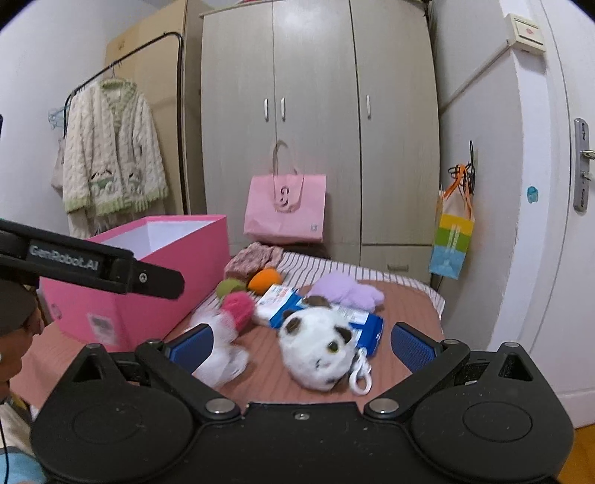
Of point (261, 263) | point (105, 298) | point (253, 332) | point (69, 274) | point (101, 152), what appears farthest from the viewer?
point (101, 152)

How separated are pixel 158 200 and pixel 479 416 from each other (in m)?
1.52

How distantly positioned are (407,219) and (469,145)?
450 mm

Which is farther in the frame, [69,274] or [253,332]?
[253,332]

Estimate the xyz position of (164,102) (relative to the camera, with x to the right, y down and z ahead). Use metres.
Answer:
(-0.716, -0.850, 1.155)

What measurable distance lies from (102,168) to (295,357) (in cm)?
119.3

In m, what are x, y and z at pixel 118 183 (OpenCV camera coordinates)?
(-0.809, -0.357, 1.006)

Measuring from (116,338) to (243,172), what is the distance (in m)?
1.01

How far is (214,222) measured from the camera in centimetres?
44.3

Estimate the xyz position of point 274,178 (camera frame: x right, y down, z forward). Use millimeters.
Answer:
(-108, -346, 1080)

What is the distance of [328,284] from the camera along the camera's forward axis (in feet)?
1.28

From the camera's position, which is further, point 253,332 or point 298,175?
point 298,175

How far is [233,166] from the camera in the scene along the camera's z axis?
3.734 ft

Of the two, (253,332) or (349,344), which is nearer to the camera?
(349,344)

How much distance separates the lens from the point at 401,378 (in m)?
0.25

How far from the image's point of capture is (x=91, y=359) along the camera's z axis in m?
0.07

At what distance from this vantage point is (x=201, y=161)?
4.538 ft

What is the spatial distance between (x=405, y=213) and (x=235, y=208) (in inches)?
29.25

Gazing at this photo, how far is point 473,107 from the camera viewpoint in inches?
25.47

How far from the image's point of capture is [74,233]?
902 mm

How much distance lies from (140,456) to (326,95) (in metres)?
1.20

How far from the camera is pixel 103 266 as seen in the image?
3.77 inches

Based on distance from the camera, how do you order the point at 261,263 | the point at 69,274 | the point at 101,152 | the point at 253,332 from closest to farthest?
the point at 69,274 < the point at 253,332 < the point at 261,263 < the point at 101,152
